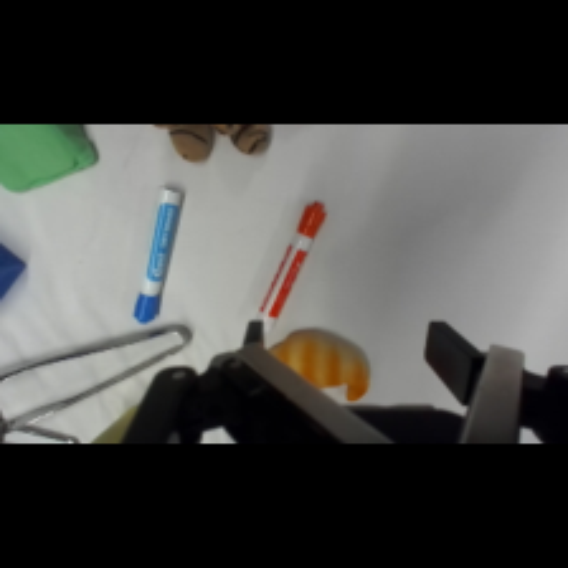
Looking at pixel (163, 209) and pixel (79, 371), what sits nearer the lens is pixel (163, 209).
The blue pen at (161, 252) is at a depth of 25.3 cm.
Looking through the camera, pixel (247, 254) is about 26.8 cm away.
The real-world distance between pixel (247, 254) and the red pen at (292, 259) is approximately 4.1 cm.
The distance separating pixel (79, 371) and the blue pen at (161, 252) is roughly 14.6 cm.
The red pen at (292, 259) appears at a camera distance of 25.8 cm.
Weighing pixel (267, 315) against pixel (262, 366) for camera distance, the nearer is pixel (262, 366).
Pixel (153, 247) appears at a camera distance of 25.3 cm.
